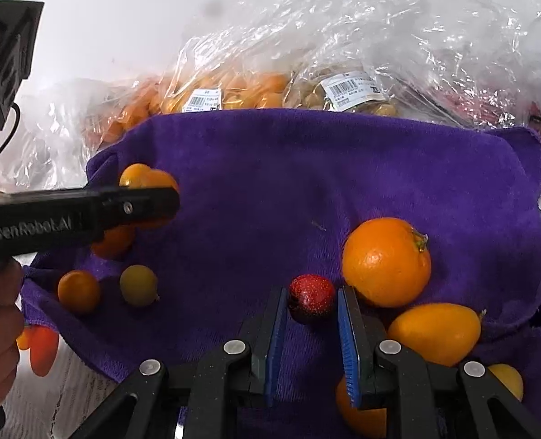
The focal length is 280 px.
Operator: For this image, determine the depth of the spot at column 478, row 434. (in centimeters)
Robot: 3.4 cm
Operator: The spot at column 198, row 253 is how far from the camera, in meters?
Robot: 0.174 m
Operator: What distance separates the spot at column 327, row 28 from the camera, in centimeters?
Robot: 23.7 cm
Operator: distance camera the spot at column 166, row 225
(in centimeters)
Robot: 19.7 cm
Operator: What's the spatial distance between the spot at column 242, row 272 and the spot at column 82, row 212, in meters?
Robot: 0.094 m
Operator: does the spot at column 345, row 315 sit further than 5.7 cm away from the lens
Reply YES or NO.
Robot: YES
